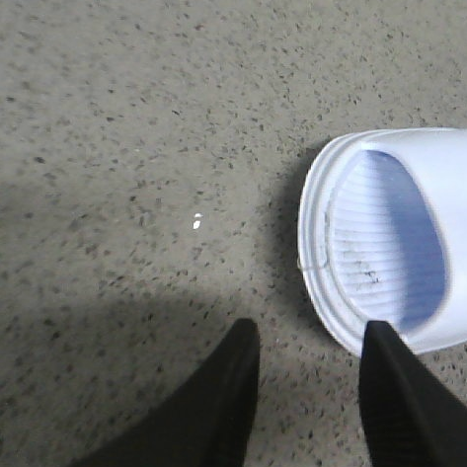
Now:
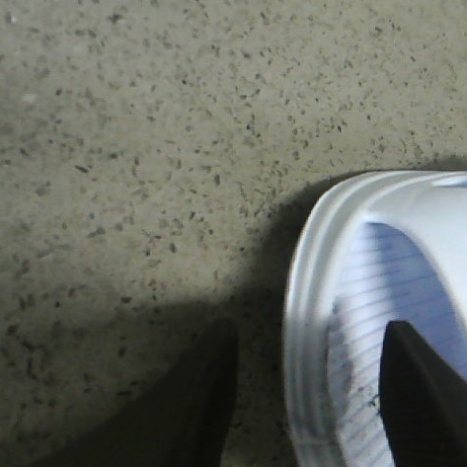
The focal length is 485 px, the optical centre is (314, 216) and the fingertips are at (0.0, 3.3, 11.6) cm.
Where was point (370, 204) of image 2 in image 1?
[368, 139]
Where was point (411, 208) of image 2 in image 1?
[398, 140]
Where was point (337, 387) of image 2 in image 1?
[337, 251]
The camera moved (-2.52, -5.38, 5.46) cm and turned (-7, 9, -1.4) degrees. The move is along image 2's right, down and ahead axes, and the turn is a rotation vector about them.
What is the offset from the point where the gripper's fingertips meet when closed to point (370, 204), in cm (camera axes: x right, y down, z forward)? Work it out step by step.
Match in image 1: (368, 139)
Lens distortion: small
Corrected for the turn = (368, 139) rotated by (7, -9, 1.4) degrees = (295, 78)
Parallax in y = 78 - 204 = -126 px
Pixels from centre = 78 - 216 = -138 px
Depth = (focal length * move down - pixels from centre * move ahead) / parallax = (485 * (-5.38) - (-138) * 5.46) / (-126) = (-2609.3 - (-753.48)) / (-126) = -1855.82 / (-126) = 14.7 cm
Right of the camera = (x - centre x) * depth / focal length = (370 - 314) * 14.7 / 485 = 1.7 cm
Down from the camera = (y - centre y) * depth / focal length = (204 - 216) * 14.7 / 485 = -0.4 cm
Offset = (right, down, depth) - fingertips = (1.7, -0.4, 14.7) - (0.0, 3.3, 11.6) = (1.7, -3.7, 3.1) cm
Is that point where the fingertips would close? no
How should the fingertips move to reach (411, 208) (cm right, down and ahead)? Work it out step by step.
Match in image 1: (398, 140)
Lens distortion: small
Corrected for the turn = (398, 140) rotated by (7, -9, 1.4) degrees = (325, 81)
Parallax in y = 81 - 208 = -127 px
Pixels from centre = 81 - 216 = -135 px
Depth = (focal length * move down - pixels from centre * move ahead) / parallax = (485 * (-5.38) - (-135) * 5.46) / (-127) = (-2609.3 - (-737.1)) / (-127) = -1872.2 / (-127) = 14.7 cm
Right of the camera = (x - centre x) * depth / focal length = (411 - 314) * 14.7 / 485 = 2.9 cm
Down from the camera = (y - centre y) * depth / focal length = (208 - 216) * 14.7 / 485 = -0.2 cm
Offset = (right, down, depth) - fingertips = (2.9, -0.2, 14.7) - (0.0, 3.3, 11.6) = (2.9, -3.5, 3.1) cm
Is that point where the fingertips would close? no
